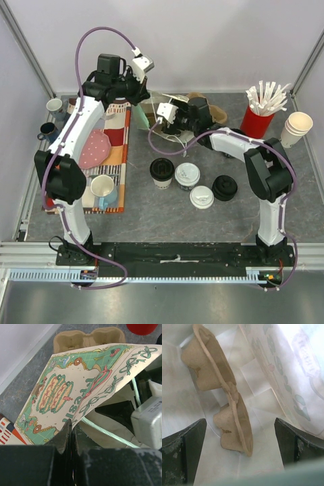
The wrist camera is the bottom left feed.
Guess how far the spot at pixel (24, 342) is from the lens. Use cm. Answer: The depth of the spot at pixel (24, 342) is 41.8 cm.
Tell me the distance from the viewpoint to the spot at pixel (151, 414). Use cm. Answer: The camera sees the spot at pixel (151, 414) at a depth of 13.1 cm.
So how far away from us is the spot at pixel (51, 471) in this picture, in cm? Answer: Judging by eye, the spot at pixel (51, 471) is 3.2 cm from the camera.
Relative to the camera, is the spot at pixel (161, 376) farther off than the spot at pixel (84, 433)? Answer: yep
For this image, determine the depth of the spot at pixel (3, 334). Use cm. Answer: The depth of the spot at pixel (3, 334) is 33.9 cm.
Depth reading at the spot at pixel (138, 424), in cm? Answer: The depth of the spot at pixel (138, 424) is 14.1 cm.
